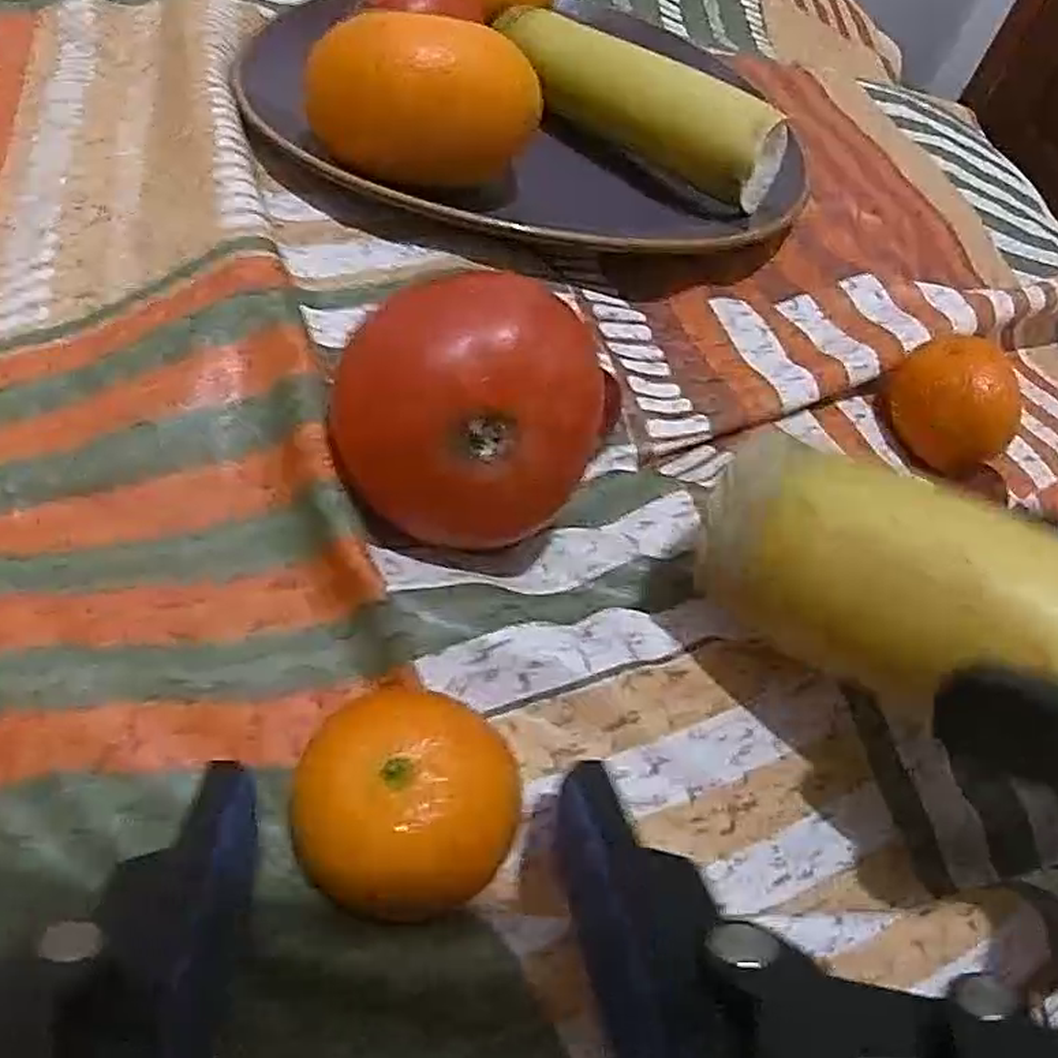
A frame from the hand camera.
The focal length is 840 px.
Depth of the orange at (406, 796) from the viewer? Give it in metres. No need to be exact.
0.11 metres
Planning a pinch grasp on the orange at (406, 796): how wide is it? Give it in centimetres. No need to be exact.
3 centimetres
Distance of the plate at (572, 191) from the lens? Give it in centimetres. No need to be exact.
23 centimetres
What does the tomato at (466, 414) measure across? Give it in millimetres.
45 millimetres
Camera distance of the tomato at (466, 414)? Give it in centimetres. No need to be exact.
13 centimetres
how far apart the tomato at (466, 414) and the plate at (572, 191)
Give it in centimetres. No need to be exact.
14 centimetres
